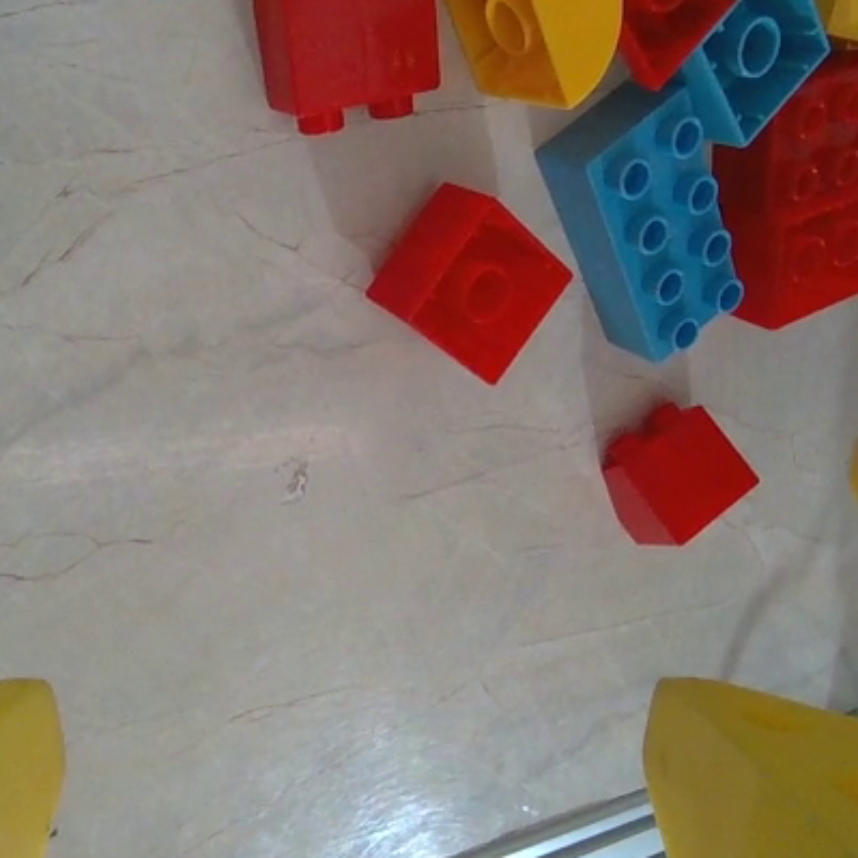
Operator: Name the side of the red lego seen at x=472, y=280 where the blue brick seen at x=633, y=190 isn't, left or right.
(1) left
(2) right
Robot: 1
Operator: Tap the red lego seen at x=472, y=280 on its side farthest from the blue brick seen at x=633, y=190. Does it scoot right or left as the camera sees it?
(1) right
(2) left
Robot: 1
